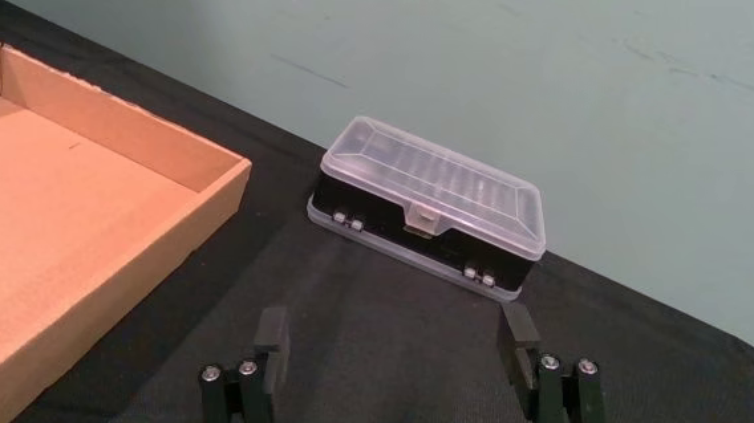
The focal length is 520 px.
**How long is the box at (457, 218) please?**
14.9 cm

